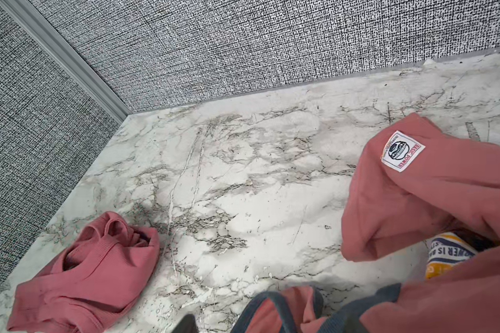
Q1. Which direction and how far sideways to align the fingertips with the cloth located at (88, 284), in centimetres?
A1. left 24

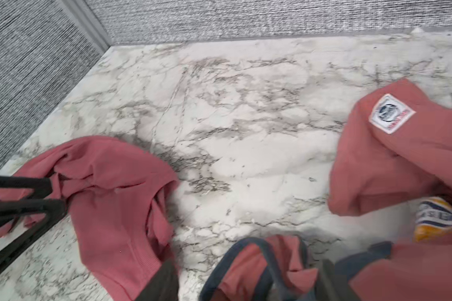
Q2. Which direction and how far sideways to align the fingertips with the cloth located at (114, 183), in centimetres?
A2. left 20

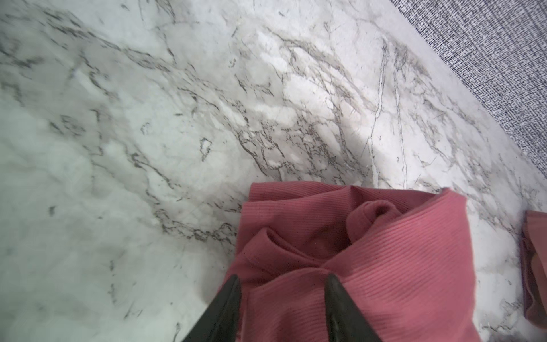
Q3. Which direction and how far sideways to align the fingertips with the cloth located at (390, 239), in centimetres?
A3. right 6

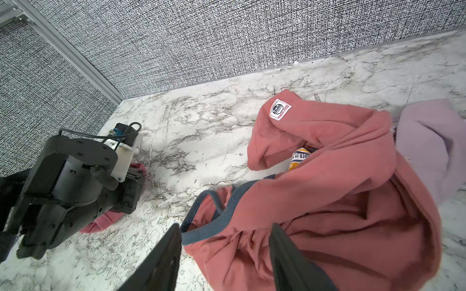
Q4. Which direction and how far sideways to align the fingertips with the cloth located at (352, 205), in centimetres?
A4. right 13

